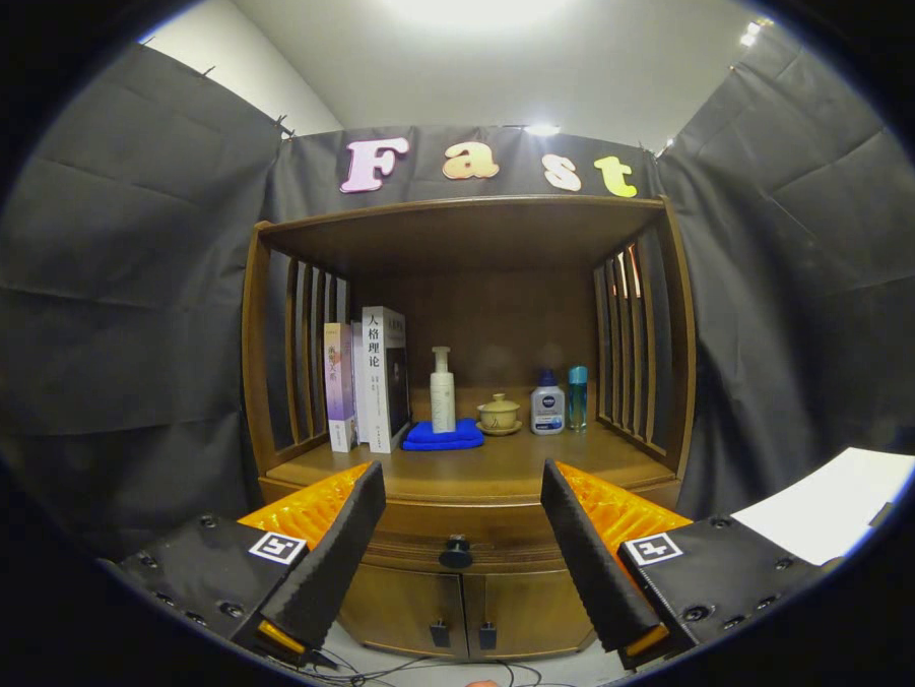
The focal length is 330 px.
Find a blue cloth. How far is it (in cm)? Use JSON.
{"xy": [466, 436], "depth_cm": 52.1}
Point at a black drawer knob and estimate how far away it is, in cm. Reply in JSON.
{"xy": [452, 558], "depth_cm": 29.4}
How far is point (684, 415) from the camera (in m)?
0.311
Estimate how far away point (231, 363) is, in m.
0.780
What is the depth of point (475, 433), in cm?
52.6
